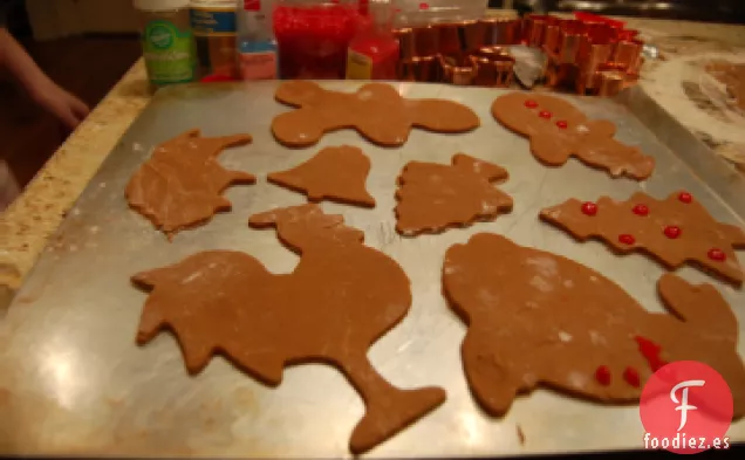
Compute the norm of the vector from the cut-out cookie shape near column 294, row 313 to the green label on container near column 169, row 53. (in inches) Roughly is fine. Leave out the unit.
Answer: 9
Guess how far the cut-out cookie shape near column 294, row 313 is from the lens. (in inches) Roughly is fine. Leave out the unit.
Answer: 13
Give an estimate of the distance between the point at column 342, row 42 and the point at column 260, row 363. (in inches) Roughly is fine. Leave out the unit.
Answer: 11
